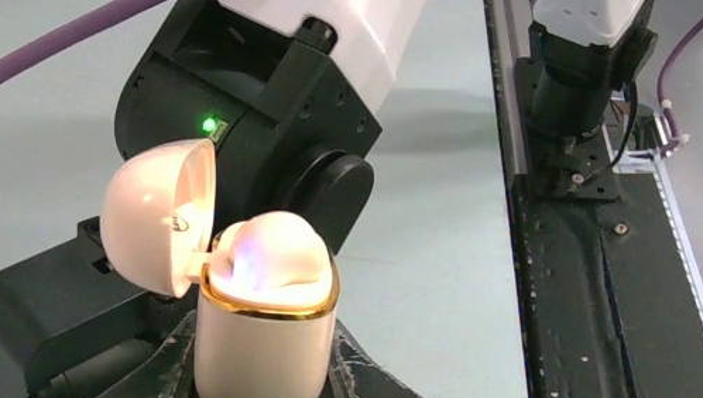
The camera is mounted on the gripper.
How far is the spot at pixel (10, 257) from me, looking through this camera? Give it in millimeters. 502
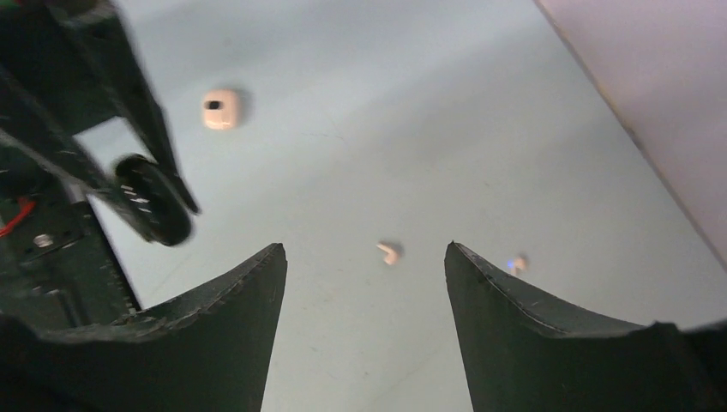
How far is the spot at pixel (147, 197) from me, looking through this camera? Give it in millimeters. 187
